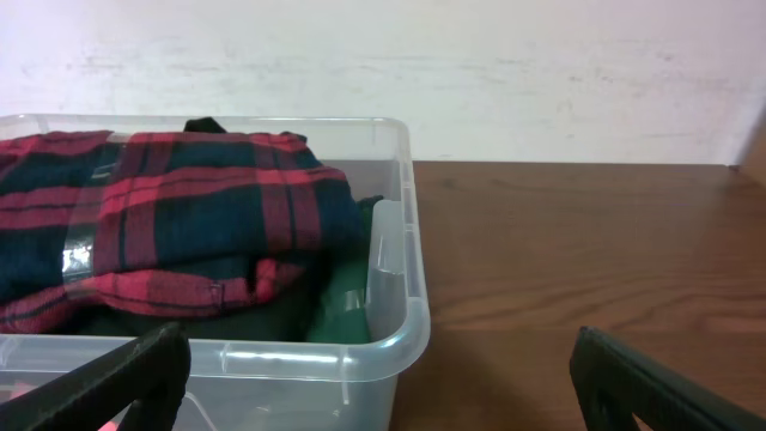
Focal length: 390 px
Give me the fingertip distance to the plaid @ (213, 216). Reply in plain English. The straight-line distance between the gripper tips and the plaid @ (213, 216) is 13.5 cm.
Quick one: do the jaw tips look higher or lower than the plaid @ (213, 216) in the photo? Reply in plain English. In the photo, the jaw tips appear lower than the plaid @ (213, 216).
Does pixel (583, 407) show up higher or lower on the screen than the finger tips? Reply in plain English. In the photo, pixel (583, 407) appears lower than the finger tips.
